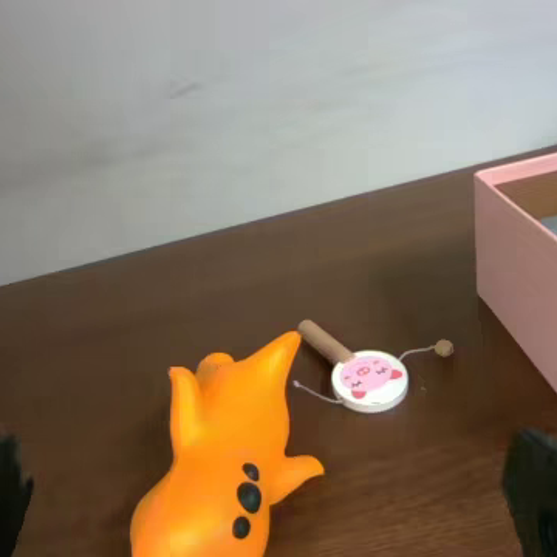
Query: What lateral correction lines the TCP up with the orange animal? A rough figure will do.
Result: 29 millimetres to the left.
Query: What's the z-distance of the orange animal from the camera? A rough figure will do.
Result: Approx. 211 millimetres.
